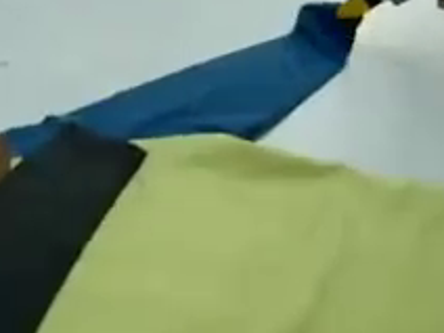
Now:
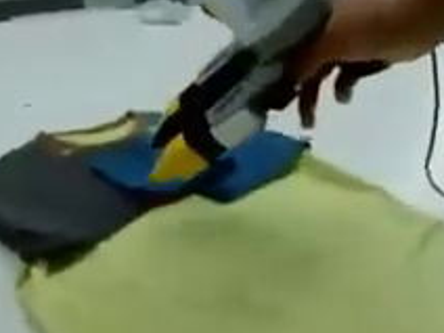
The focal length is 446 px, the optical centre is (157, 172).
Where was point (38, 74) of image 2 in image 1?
out of view
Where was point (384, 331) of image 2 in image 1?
out of view
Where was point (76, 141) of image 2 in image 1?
out of view
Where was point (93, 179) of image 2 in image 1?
out of view
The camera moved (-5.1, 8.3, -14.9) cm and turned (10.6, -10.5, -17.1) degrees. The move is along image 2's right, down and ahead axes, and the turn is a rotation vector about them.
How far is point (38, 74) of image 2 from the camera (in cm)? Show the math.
Match in image 1: out of view, so can't triangulate
Depth by eye: about 68.8 cm
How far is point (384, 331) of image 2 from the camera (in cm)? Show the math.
Match in image 1: out of view, so can't triangulate
Depth by eye: about 26.3 cm
